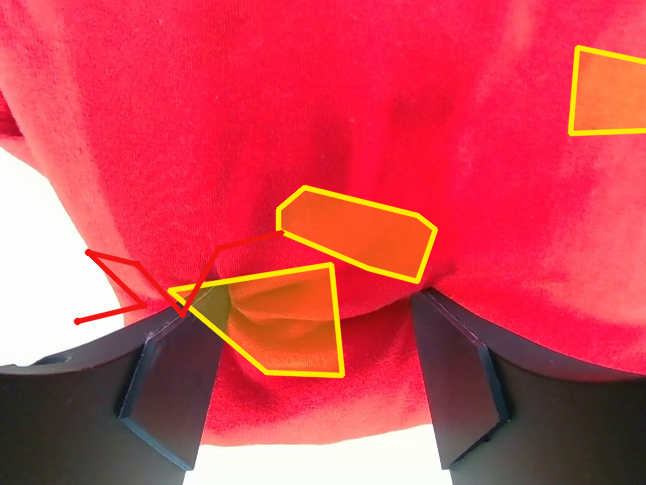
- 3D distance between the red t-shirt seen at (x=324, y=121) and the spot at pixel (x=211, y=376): 8.7 cm.
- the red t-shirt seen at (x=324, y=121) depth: 11.3 cm.
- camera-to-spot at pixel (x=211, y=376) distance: 12.7 cm.
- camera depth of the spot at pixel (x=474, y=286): 13.7 cm.
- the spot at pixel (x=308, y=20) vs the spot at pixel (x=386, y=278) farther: The spot at pixel (x=386, y=278).
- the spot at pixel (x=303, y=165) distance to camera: 11.7 cm.
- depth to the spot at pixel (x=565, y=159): 12.0 cm.
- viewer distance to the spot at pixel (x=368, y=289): 13.3 cm.
